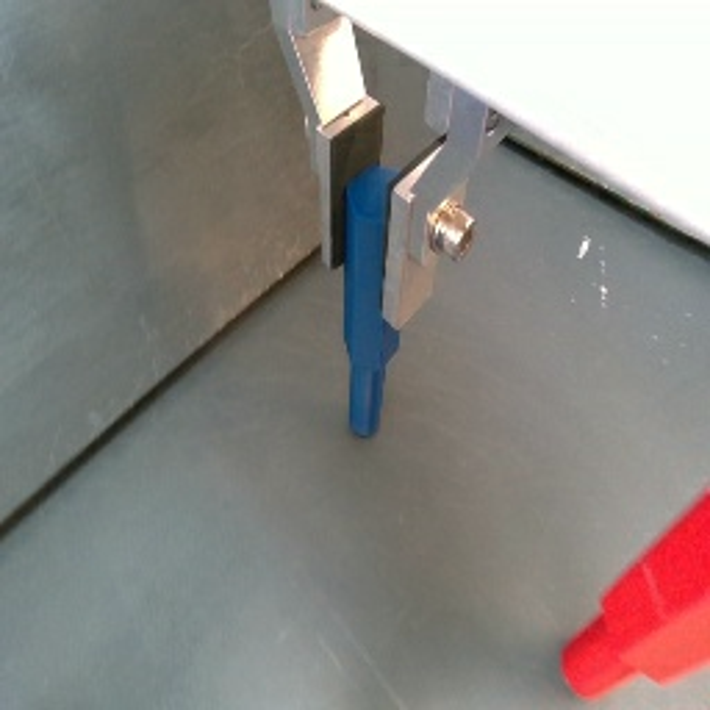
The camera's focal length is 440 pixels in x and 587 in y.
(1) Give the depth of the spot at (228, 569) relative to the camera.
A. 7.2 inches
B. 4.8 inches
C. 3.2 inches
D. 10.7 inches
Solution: A
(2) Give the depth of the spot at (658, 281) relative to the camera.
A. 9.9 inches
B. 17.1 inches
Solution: A
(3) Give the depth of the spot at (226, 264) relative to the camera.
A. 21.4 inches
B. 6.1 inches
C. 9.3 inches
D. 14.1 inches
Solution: C
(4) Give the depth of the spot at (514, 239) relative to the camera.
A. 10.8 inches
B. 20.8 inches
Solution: A
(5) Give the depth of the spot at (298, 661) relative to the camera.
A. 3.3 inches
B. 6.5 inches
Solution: B
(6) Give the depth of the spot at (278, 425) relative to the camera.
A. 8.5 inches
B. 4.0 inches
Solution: A
